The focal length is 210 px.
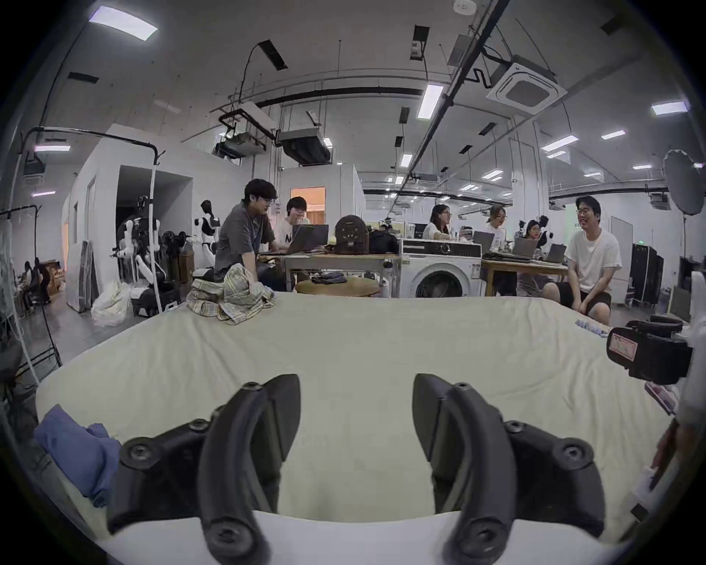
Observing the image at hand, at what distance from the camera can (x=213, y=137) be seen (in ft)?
12.732

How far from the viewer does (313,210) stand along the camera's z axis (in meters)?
5.965

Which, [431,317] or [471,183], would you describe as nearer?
[431,317]

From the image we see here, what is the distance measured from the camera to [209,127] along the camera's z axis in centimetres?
364.1

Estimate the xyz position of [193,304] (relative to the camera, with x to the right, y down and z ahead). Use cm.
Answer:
(-62.5, 8.1, 66.3)

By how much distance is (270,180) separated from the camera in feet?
17.198

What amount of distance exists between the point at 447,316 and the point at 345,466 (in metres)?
0.640

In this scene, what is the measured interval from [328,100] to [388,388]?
6.777 metres

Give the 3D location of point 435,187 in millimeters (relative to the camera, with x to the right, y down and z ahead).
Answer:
(3162, -3667, 7129)

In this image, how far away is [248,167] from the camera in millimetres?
5003

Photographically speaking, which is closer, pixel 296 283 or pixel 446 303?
pixel 446 303

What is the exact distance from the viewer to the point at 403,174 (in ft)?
23.006

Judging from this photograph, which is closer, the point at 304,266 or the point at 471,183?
the point at 304,266

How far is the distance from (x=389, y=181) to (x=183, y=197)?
6.572 meters

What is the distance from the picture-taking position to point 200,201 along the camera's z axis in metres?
3.654

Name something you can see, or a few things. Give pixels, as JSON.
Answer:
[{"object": "blue cloth", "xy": [75, 450]}]

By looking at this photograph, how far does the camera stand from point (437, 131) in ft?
18.789

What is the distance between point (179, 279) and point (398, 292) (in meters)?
4.347
